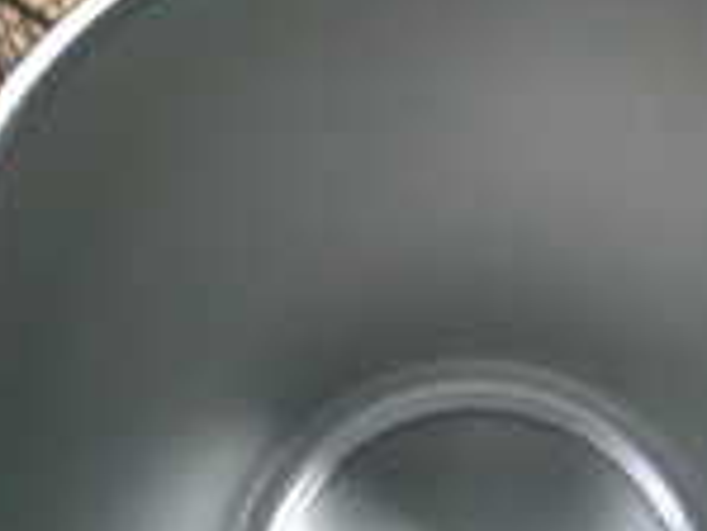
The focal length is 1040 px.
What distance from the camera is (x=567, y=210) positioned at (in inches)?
3.90

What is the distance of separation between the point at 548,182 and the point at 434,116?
0.51 inches

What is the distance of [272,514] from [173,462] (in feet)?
0.048

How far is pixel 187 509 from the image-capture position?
3.81 inches

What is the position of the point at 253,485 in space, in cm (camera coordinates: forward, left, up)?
(10.4, 1.0, -2.2)

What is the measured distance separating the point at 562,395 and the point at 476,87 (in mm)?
36

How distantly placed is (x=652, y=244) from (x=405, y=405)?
32 millimetres

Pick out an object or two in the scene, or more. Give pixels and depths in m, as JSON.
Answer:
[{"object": "open steel cup", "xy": [552, 391], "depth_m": 0.111}]

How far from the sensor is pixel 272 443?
4.14 inches

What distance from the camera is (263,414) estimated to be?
103 millimetres

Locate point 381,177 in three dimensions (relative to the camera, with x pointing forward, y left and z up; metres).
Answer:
(0.098, -0.003, 0.008)

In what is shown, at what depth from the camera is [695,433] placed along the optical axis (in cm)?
10.2

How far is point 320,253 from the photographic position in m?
0.100

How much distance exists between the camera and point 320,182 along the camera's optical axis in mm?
96

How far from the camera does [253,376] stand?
4.00 inches
